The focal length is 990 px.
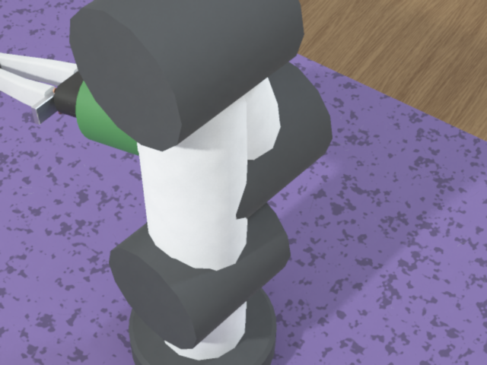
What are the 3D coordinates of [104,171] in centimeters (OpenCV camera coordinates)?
(-14.4, -1.1, 102.9)

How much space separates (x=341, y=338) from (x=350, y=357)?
2.1cm

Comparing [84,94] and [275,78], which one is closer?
[275,78]

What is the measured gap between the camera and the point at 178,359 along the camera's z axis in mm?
850

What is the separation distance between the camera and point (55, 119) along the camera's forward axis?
107.5cm

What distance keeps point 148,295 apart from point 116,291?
16.6 cm

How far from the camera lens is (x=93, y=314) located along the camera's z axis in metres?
0.919

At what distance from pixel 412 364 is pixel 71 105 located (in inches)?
14.83

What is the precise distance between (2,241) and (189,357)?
0.242 metres

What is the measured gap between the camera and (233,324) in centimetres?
82.8

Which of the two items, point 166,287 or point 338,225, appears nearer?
point 166,287

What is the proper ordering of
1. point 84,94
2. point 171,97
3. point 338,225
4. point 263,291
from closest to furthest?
point 171,97
point 84,94
point 263,291
point 338,225

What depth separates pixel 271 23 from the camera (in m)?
0.598

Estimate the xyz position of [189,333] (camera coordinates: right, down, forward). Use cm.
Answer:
(-4.2, 11.6, 75.9)

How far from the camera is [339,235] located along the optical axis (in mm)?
980

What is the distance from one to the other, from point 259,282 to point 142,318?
10.5cm

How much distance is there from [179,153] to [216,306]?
0.520 feet

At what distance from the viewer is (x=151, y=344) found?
2.818 feet

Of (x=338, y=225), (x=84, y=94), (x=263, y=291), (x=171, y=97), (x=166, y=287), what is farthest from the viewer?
(x=338, y=225)

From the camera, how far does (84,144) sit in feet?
3.453

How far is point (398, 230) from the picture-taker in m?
0.984

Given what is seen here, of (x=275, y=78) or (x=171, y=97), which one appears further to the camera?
(x=275, y=78)

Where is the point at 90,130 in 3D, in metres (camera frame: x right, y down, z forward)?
(-0.124, -0.042, 0.806)
